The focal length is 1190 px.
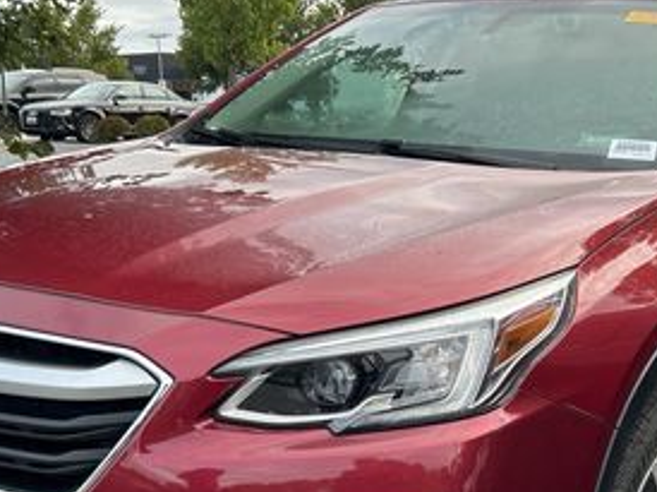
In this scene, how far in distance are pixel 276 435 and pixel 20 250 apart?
0.76 m

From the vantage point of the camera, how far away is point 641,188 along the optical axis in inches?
109

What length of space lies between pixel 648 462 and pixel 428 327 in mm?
667

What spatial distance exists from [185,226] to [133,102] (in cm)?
2600

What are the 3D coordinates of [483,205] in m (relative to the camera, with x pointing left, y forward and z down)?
(-0.34, 2.63, -0.09)

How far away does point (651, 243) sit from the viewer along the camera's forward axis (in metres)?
2.58

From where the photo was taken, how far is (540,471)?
2.15 m

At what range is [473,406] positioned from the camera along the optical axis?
2081mm

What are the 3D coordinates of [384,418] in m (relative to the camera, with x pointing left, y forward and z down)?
(-0.10, 2.06, 0.30)

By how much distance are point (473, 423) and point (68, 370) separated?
73cm

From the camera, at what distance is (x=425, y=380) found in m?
2.10

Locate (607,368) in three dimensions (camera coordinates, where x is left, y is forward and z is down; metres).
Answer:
(-0.55, 2.31, 0.24)

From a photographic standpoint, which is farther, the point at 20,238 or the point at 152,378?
the point at 20,238

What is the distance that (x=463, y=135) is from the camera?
3288mm

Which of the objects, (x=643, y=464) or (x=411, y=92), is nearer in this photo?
(x=643, y=464)

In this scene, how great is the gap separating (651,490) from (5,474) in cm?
134

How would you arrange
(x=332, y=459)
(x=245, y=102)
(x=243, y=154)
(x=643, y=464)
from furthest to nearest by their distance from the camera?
(x=245, y=102) > (x=243, y=154) > (x=643, y=464) > (x=332, y=459)

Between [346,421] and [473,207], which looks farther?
[473,207]

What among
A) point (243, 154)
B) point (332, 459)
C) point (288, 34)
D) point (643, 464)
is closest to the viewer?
point (332, 459)

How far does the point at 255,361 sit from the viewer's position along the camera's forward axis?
209 cm

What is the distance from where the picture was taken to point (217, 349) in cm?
210

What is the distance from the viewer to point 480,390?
210 centimetres

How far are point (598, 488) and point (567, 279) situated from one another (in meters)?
0.41
